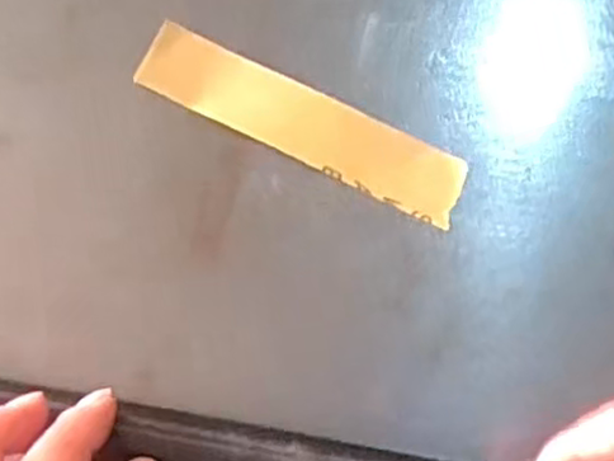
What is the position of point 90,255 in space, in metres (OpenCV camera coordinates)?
(-0.082, 0.010, 0.347)

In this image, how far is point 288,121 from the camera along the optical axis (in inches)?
13.58

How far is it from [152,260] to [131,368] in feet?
0.134

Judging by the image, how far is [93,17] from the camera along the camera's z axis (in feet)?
1.181

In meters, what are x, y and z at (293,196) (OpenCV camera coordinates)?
(-0.005, -0.013, 0.341)

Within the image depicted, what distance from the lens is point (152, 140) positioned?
1.143 feet

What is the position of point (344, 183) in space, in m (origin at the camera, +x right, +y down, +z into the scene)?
(0.014, -0.018, 0.340)

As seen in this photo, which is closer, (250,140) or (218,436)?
(218,436)

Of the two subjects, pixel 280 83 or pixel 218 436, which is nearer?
pixel 218 436

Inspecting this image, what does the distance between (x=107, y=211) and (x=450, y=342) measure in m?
0.138

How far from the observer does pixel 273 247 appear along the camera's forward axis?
33.9 cm

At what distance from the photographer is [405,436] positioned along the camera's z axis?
0.317 meters

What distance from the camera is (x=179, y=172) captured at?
1.136 feet

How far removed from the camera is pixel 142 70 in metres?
0.351

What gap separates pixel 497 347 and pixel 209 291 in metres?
0.108

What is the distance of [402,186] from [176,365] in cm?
10.7

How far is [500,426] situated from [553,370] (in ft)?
0.094

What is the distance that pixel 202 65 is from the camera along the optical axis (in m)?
0.351

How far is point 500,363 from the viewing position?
0.326m
